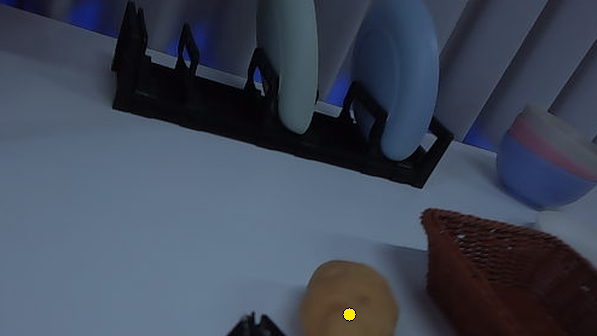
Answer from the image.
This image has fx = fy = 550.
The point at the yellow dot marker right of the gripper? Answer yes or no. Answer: yes
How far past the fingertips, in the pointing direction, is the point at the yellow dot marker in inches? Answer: about 6.9 in
